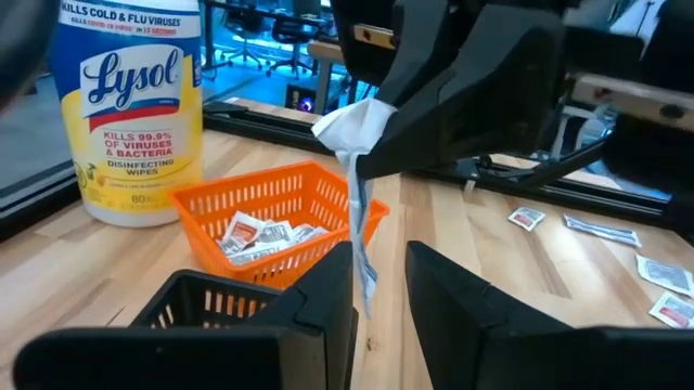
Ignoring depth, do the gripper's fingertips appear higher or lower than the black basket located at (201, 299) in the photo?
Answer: higher
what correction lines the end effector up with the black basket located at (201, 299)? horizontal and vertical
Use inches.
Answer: left: 4.0, then down: 3.0
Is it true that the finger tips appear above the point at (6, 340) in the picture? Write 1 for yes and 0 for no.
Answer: 1
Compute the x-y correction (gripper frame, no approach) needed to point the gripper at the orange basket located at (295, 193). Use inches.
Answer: left: 2.7, then down: 2.6
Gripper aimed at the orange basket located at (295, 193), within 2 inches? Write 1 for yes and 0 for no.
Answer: 0
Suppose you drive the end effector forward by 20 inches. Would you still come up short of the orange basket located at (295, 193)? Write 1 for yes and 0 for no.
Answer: 0
